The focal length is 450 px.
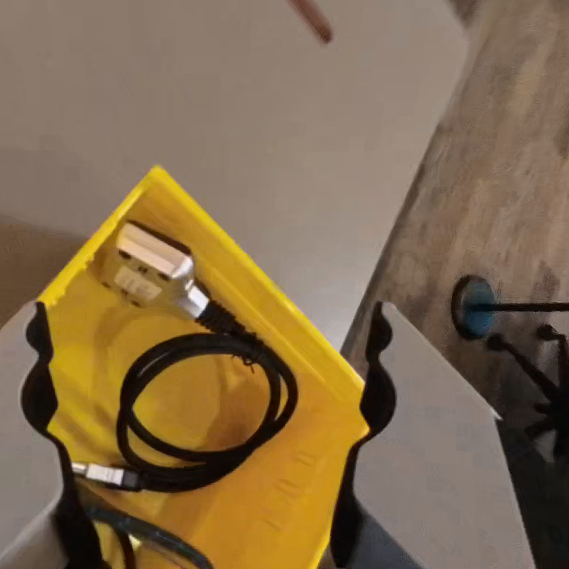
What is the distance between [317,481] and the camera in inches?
11.26

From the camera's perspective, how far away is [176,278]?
221mm

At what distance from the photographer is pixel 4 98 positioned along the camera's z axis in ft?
0.849

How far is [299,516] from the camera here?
273mm

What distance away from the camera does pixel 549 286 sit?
2.245 metres

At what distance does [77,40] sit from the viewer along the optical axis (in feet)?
0.955

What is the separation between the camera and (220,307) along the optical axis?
262 mm

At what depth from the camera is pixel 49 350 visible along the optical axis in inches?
4.44

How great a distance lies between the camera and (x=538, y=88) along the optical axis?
226.7 centimetres
